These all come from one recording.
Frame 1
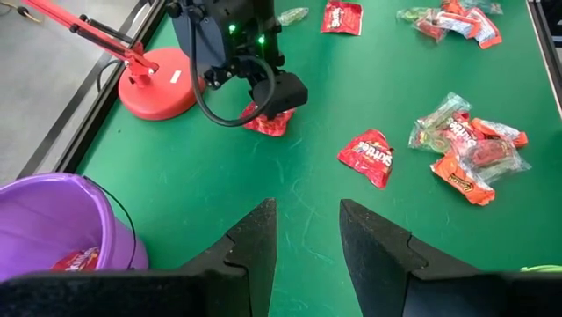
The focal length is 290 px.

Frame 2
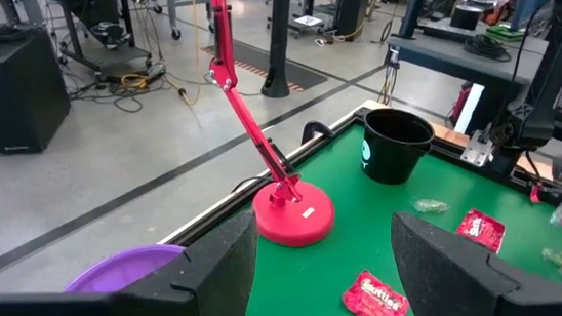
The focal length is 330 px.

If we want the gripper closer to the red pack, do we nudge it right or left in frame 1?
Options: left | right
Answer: right
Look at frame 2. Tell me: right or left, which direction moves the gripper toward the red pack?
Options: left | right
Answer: right
